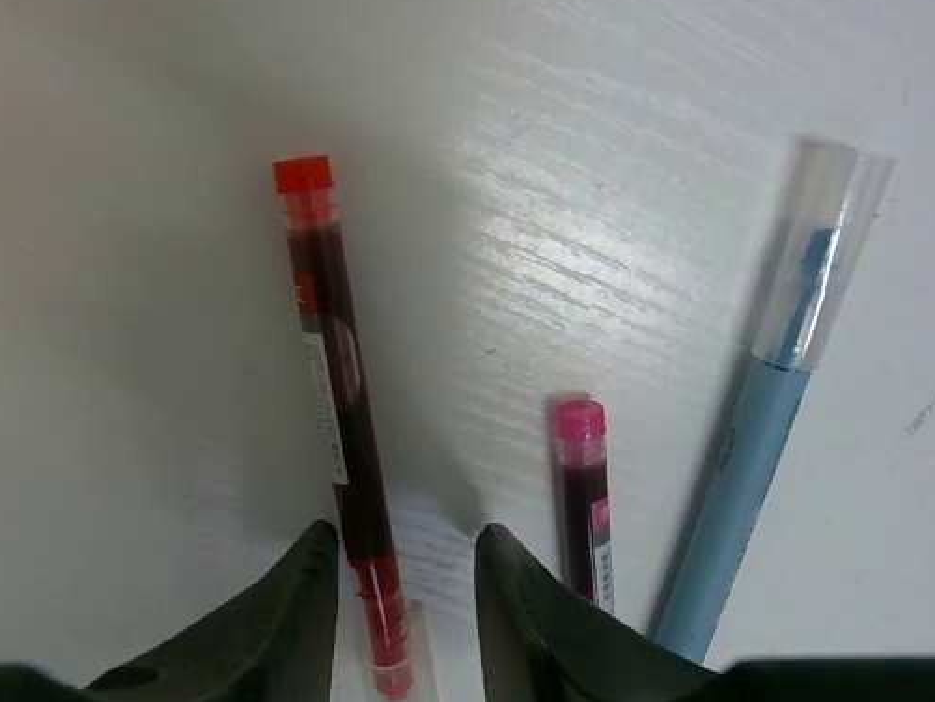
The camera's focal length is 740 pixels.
Q: How far must the fingertips go to be at the red pen at pixel (301, 178)? In centimeters, please. Roughly is fine. Tell me briefly.
A: Close to 7 centimeters.
